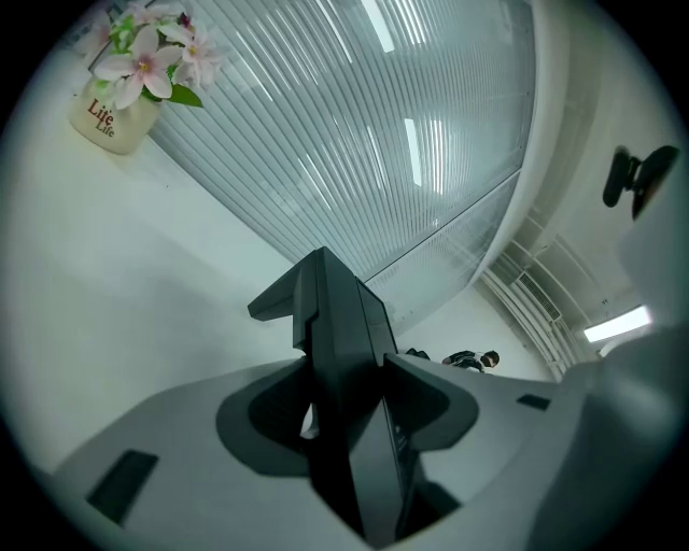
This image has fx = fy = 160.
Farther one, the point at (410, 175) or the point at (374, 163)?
the point at (410, 175)
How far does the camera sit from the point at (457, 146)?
about 423 millimeters
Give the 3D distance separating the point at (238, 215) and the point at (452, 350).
about 2925 millimeters
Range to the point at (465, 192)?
about 622 millimeters
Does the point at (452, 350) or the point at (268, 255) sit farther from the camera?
the point at (452, 350)
